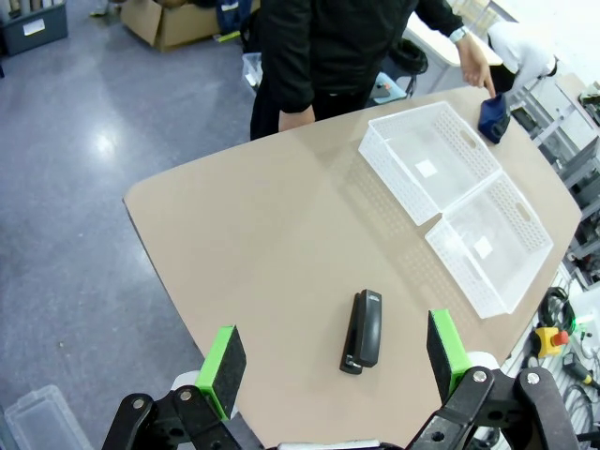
At its longest, the stapler measures roughly 0.121 m.
